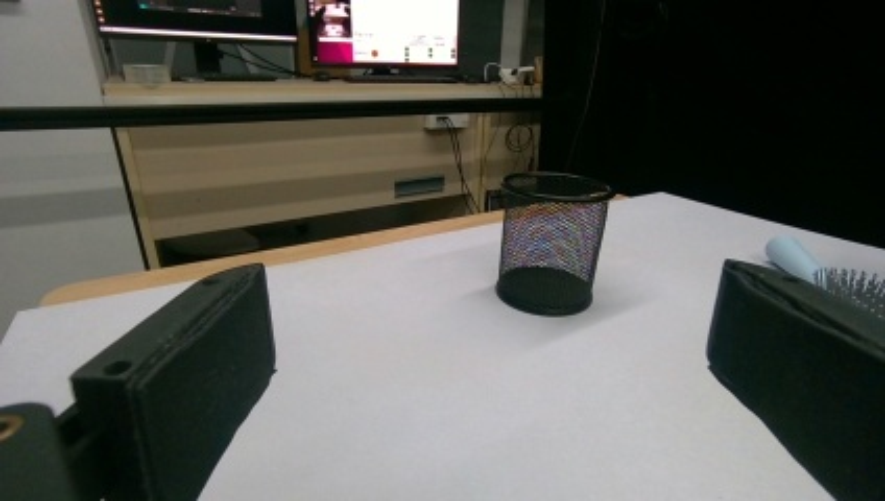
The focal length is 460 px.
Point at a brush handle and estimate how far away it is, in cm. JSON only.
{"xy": [787, 255], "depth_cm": 45.0}
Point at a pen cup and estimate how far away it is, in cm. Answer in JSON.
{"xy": [554, 201], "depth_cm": 33.0}
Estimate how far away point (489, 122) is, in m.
1.692
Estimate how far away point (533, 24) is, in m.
2.461
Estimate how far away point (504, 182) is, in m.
0.367
